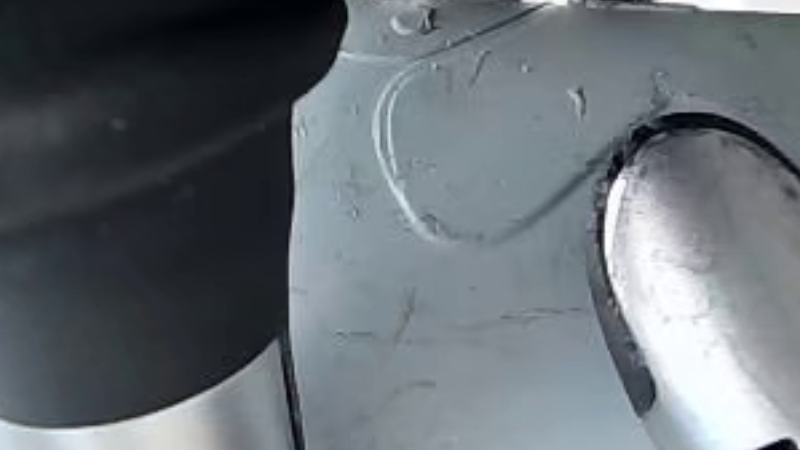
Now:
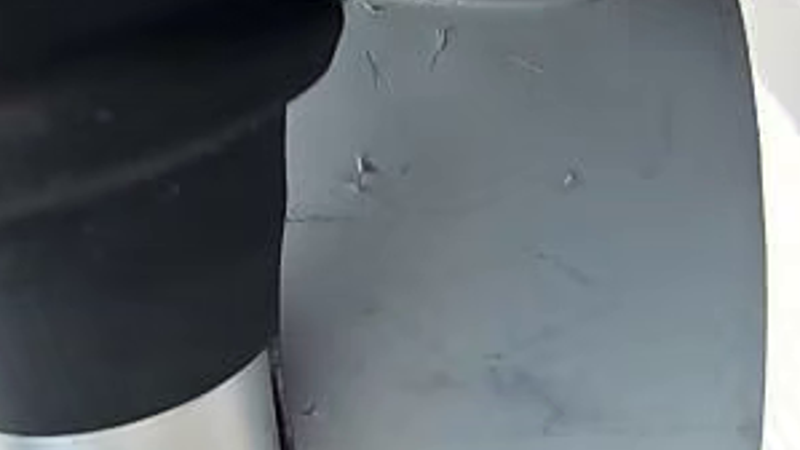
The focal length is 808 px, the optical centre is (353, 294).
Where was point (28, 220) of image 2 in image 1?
on the gripper
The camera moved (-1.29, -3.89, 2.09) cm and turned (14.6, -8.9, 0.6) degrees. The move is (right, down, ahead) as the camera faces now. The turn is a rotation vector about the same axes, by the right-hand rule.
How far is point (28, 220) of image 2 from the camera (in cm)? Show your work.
In image 1: it moves with the camera, so can't triangulate
Estimated depth ≈ 5.5 cm
